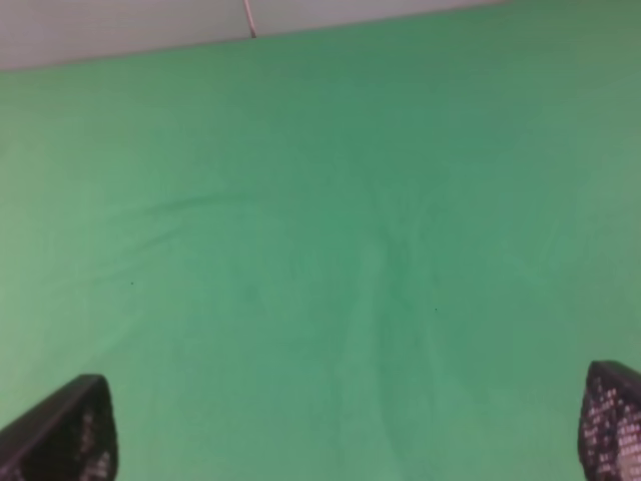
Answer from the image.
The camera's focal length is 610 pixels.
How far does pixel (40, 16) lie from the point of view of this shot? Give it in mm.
624
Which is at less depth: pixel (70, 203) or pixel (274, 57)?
pixel (70, 203)
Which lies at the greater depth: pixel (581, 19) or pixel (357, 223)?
pixel (581, 19)
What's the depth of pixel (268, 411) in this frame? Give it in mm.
390
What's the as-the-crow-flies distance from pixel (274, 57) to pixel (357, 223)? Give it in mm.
250
